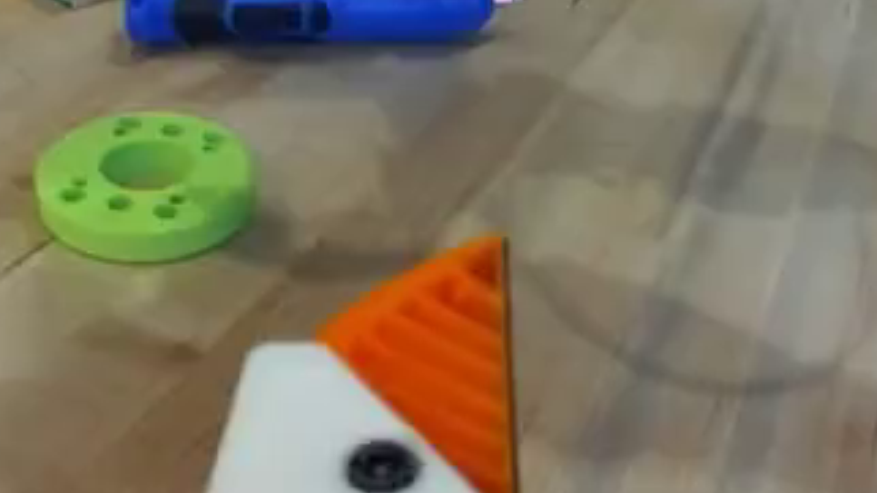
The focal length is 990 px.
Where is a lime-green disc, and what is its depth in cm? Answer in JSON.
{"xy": [145, 178], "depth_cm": 43.7}
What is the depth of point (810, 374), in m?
0.41
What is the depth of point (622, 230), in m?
0.47
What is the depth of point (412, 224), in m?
0.45
